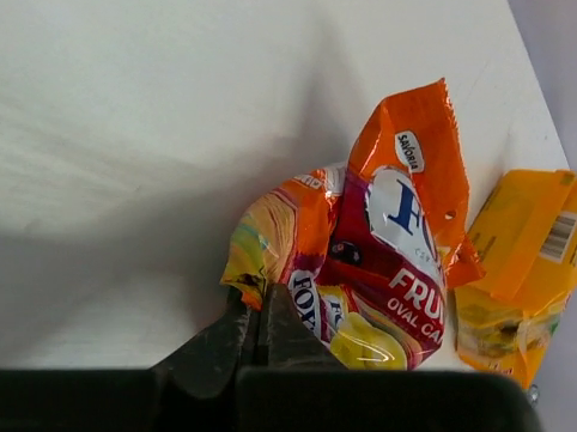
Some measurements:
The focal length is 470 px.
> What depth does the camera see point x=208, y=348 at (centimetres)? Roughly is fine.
Its depth is about 9 centimetres.
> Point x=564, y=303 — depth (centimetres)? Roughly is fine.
35 centimetres.
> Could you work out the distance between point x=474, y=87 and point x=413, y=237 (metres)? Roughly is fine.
0.20 metres or so.
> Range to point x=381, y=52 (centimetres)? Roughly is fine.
That's 23 centimetres.
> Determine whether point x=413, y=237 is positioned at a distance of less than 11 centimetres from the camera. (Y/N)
N
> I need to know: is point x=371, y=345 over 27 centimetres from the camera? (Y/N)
N
